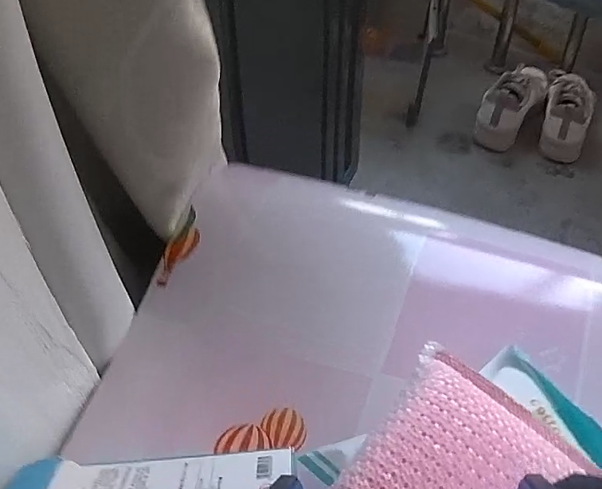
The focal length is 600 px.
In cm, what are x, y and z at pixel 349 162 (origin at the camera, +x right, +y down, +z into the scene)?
(6.3, -11.3, 81.0)

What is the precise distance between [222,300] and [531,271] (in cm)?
16.8

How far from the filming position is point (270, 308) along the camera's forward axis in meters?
0.303

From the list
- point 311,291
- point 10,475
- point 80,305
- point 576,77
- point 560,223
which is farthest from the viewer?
point 576,77

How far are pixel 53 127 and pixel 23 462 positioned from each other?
14.6 cm

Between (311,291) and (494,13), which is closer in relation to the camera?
(311,291)

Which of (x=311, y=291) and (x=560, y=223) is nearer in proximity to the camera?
(x=311, y=291)

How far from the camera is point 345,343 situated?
28.6 centimetres

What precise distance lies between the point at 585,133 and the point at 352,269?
867mm

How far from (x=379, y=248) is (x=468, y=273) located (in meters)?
0.051

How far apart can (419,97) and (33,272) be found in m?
0.945

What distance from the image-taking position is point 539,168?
3.324 feet

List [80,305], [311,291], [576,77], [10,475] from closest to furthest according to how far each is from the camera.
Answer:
[10,475] → [80,305] → [311,291] → [576,77]

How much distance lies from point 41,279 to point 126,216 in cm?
8.6

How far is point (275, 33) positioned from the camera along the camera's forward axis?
502 millimetres

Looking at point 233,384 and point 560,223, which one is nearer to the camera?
point 233,384

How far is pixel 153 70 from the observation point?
0.256m

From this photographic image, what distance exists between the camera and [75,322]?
0.872 ft

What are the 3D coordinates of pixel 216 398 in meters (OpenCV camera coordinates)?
(-0.041, 0.070, 0.271)

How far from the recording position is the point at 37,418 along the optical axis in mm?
248

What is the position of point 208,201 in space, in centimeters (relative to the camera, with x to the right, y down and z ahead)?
(-5.6, -2.7, 35.8)

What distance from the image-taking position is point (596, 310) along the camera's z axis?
0.290 metres

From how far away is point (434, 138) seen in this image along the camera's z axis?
3.493ft
